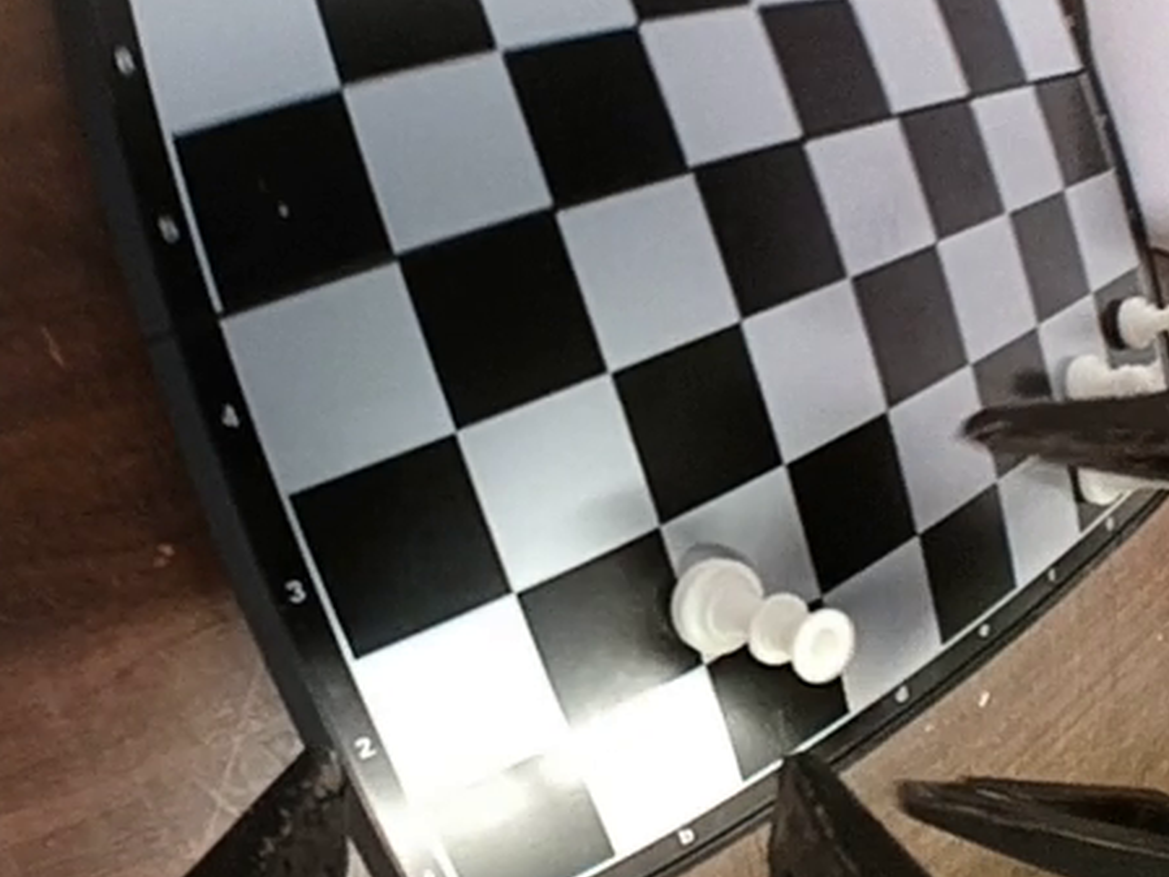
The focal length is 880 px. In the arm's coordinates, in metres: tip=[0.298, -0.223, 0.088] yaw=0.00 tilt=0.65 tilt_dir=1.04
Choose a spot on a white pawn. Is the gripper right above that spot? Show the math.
White pawn: pixel (1139, 318)
Where the gripper would land: (439, 677)
Gap right in the picture ≈ 0.209 m
Gap up in the picture ≈ 0.079 m
Picture right, in the arm's axes = (cos(yaw), sin(yaw)) = (cos(0.00), sin(0.00)) = (1.000, 0.000)
Picture up, in the arm's axes = (-sin(yaw), cos(yaw)) = (0.000, 1.000)
Move = gap right × picture right + gap up × picture up = 0.209 × (1.000, 0.000) + 0.079 × (0.000, 1.000) = (0.209, 0.079) m
Target = tip + move = (0.298, -0.223) + (0.209, 0.079) = (0.507, -0.144) m
Length of the move = √(0.209² + 0.079²) = 0.223 m
Lined up (within 0.02 m)? 0.223 ≥ 0.02, so no
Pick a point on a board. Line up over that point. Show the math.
Board: pixel (607, 154)
Where the gripper would land: (439, 677)
Gap right in the picture ≈ 0.031 m
Gap up in the picture ≈ 0.099 m
Picture right, in the arm's axes = (cos(yaw), sin(yaw)) = (cos(0.00), sin(0.00)) = (1.000, 0.000)
Picture up, in the arm's axes = (-sin(yaw), cos(yaw)) = (0.000, 1.000)
Move = gap right × picture right + gap up × picture up = 0.031 × (1.000, 0.000) + 0.099 × (0.000, 1.000) = (0.031, 0.099) m
Target = tip + move = (0.298, -0.223) + (0.031, 0.099) = (0.329, -0.124) m
Length of the move = √(0.031² + 0.099²) = 0.104 m
Lined up before the move (within 0.02 m)? 0.104 ≥ 0.02, so no
